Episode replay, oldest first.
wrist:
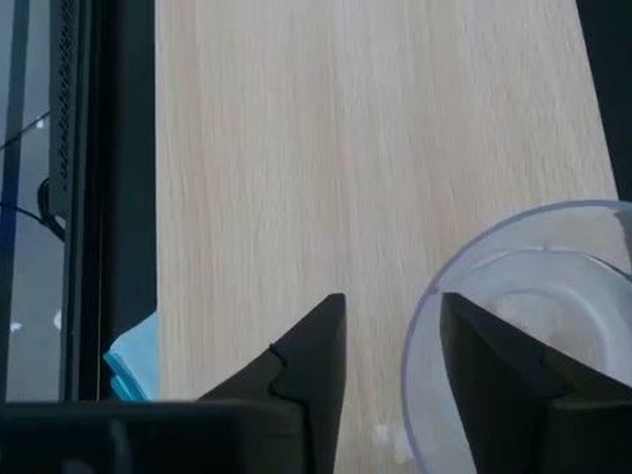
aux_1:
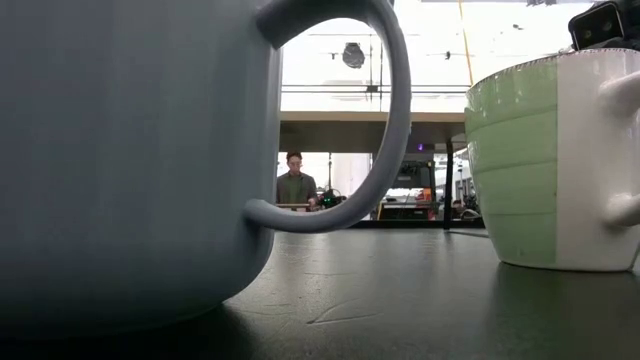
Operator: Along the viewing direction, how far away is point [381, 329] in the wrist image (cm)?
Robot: 16.2 cm
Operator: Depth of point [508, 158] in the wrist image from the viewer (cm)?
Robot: 16.3 cm
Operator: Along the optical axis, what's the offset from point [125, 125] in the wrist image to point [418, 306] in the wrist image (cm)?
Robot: -24.4 cm
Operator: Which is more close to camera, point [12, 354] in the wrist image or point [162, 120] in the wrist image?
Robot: point [162, 120] in the wrist image
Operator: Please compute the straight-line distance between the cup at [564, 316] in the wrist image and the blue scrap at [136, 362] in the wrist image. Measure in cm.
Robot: 29.8 cm
